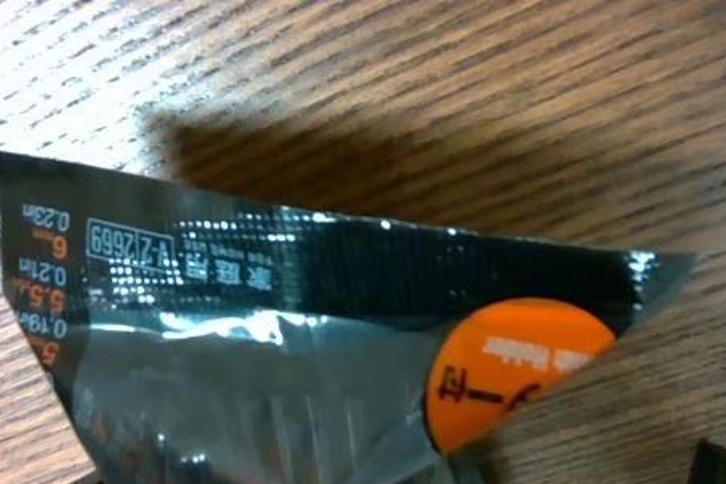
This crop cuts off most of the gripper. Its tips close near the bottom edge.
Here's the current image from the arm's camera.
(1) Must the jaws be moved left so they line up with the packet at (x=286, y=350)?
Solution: Yes.
